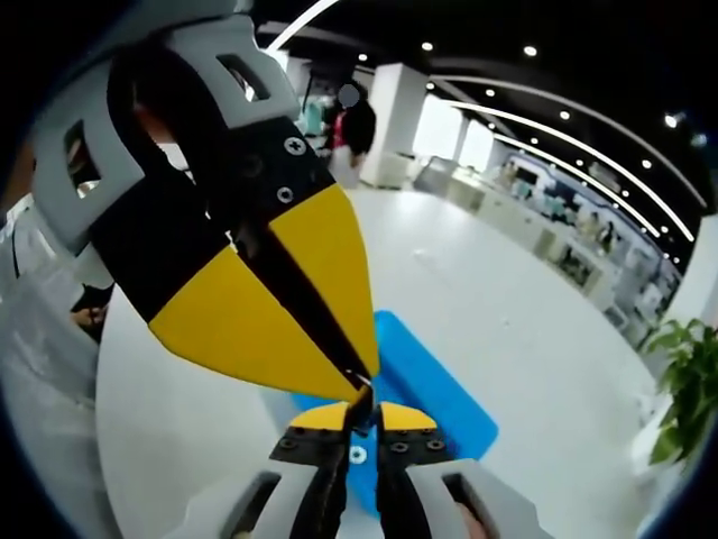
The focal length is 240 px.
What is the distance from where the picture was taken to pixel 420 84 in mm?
2862

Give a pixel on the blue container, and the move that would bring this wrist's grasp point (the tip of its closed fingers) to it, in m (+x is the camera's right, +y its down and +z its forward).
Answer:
(443, 409), offset (0.073, 0.056, 0.069)

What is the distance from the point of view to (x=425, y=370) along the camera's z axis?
212 millimetres

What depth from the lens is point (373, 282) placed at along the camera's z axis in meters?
0.38

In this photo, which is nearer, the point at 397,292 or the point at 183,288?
the point at 183,288

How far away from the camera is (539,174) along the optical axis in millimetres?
3446

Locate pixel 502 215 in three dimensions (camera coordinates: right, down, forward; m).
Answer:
(1.518, -0.759, 2.184)

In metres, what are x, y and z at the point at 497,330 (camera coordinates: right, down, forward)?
(0.227, 0.077, 0.348)

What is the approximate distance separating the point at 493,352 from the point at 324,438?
317 mm

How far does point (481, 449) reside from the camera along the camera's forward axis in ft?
0.45

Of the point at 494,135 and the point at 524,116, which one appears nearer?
the point at 524,116

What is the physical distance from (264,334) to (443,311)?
35.2cm

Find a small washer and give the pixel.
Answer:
(358, 454)

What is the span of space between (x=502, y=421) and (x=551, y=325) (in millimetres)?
317

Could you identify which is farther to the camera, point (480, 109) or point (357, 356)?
point (480, 109)

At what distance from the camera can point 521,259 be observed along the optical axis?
654mm

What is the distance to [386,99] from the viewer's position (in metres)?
2.95

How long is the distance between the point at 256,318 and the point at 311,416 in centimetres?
6.6

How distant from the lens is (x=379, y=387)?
230mm
